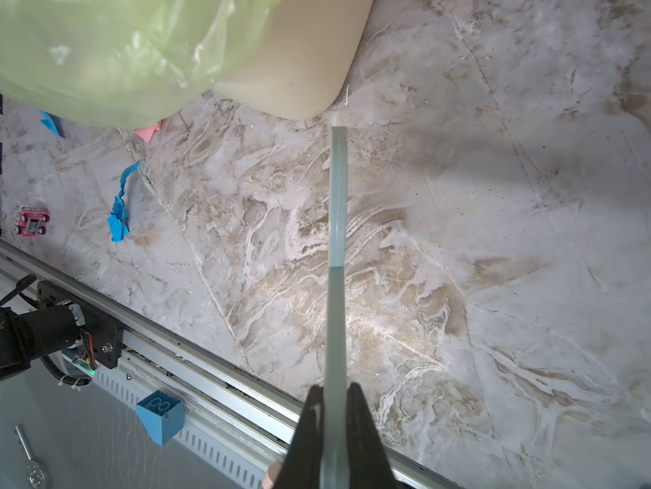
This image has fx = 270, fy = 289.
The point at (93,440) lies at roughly 0.471 meters from the camera.
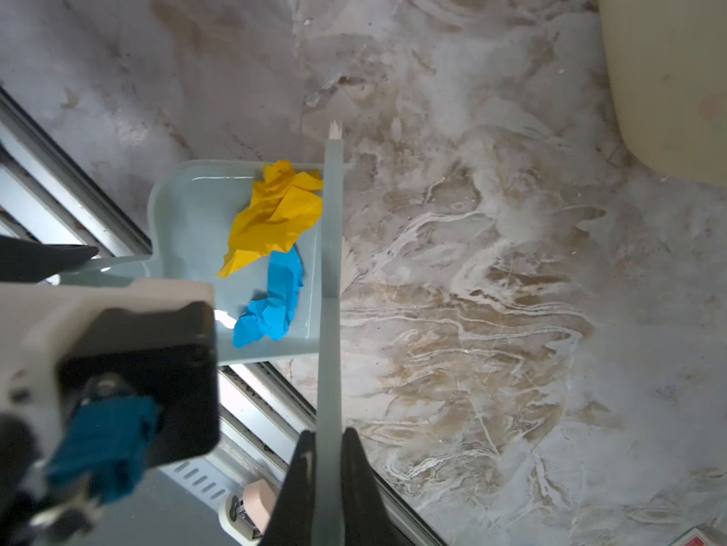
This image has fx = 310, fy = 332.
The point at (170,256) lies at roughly 0.171 meters from the camera.
